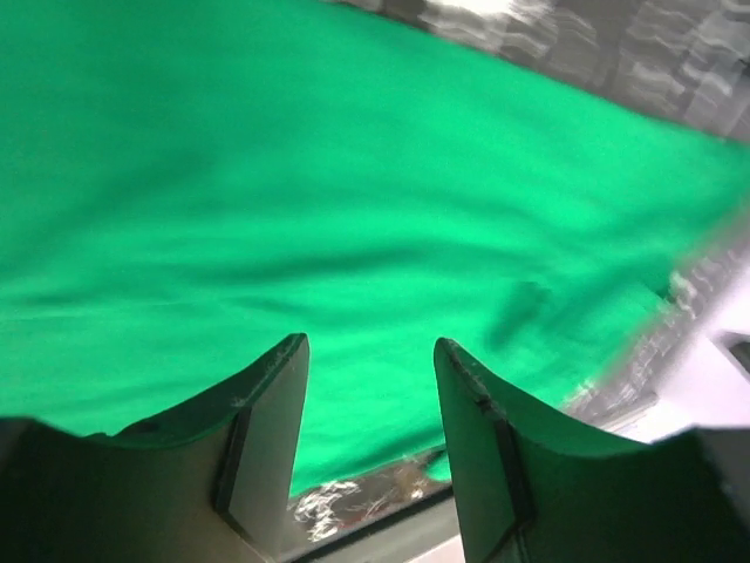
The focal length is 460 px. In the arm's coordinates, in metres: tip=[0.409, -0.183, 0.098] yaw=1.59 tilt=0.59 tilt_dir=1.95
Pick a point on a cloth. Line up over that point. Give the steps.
Cloth: at (232, 175)
Spot straight below the gripper: (275, 232)
Gap right in the image ≈ -0.013 m
Gap up in the image ≈ 0.030 m
Image right, in the arm's axes = (cos(yaw), sin(yaw)) = (cos(1.59), sin(1.59)) = (-0.019, 1.000)
Image up, in the arm's axes = (-sin(yaw), cos(yaw)) = (-1.000, -0.019)
Move = gap right × image right + gap up × image up = -0.013 × (-0.019, 1.000) + 0.030 × (-1.000, -0.019) = (-0.030, -0.014) m
New position = tip + move = (0.409, -0.183) + (-0.030, -0.014) = (0.379, -0.197) m
Length of the move = √((-0.030)² + (-0.014)²) = 0.033 m
Lined up already (within 0.02 m)? 0.033 ≥ 0.02, so no
